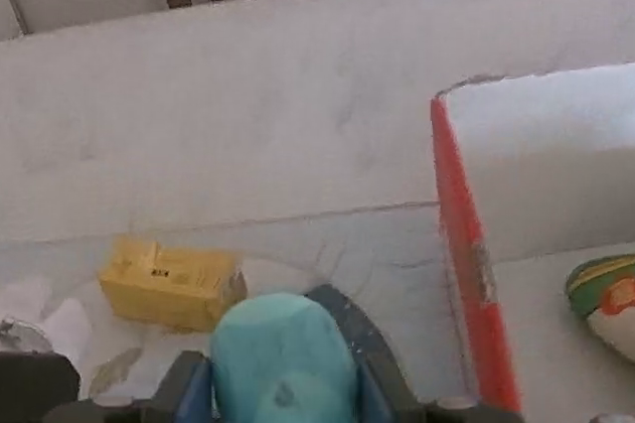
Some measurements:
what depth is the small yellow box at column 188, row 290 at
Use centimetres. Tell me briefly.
About 37.3 centimeters.
